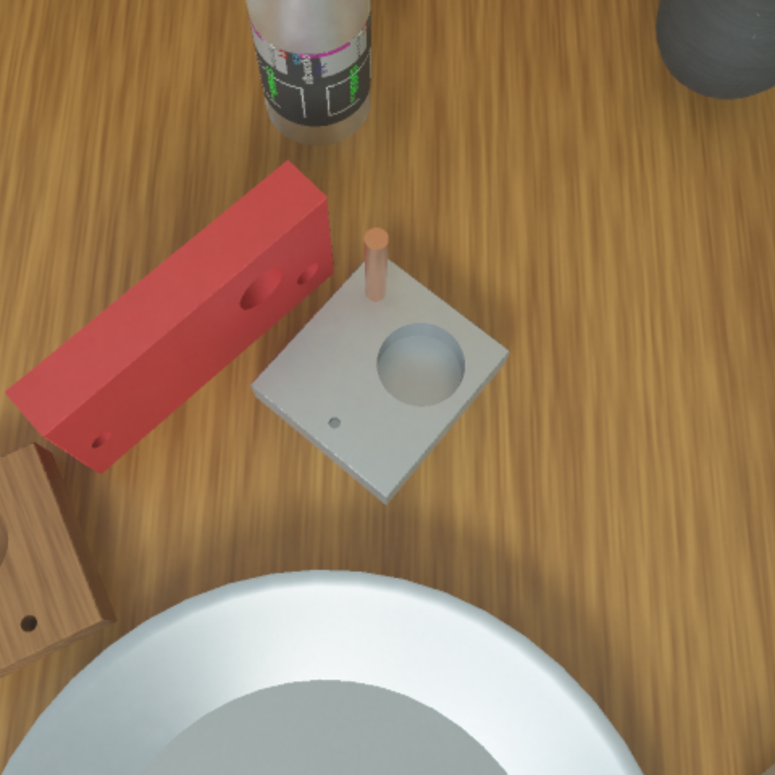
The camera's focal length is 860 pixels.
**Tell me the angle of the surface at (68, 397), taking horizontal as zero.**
approximately 0°

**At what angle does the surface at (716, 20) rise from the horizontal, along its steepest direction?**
approximately 52°

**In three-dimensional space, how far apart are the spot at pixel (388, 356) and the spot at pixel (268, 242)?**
approximately 3 inches

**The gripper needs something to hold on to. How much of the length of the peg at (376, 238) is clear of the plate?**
approximately 2 inches

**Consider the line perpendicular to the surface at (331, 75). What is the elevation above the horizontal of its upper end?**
approximately 0°

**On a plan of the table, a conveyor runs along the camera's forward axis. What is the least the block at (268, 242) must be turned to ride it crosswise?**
approximately 44°

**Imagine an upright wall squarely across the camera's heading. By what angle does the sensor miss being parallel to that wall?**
approximately 73°

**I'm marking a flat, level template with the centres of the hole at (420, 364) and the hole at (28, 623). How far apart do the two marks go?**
approximately 7 inches

